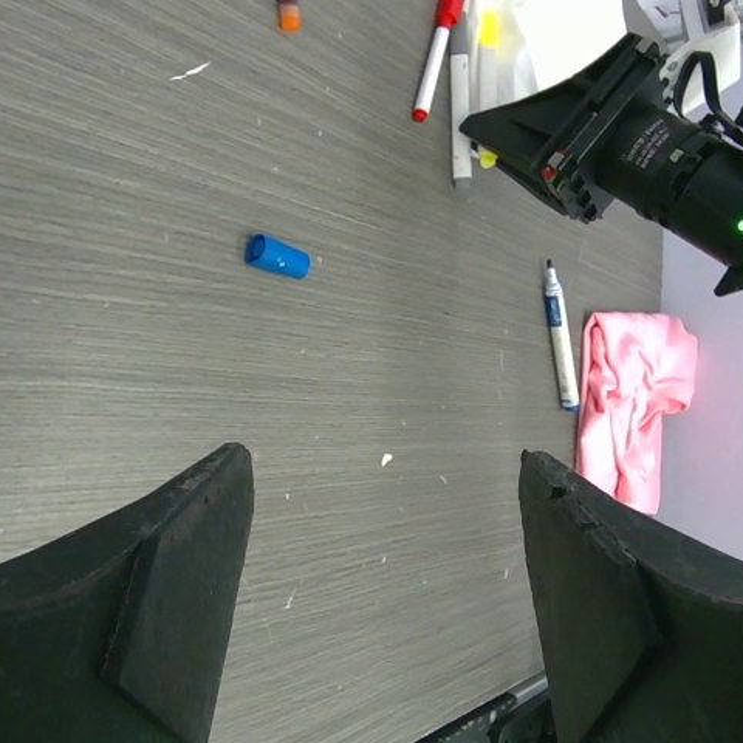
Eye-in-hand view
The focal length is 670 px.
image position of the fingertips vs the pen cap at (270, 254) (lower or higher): Lower
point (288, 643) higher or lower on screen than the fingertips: Lower
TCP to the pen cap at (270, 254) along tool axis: 17.6 centimetres
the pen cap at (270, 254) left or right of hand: Left
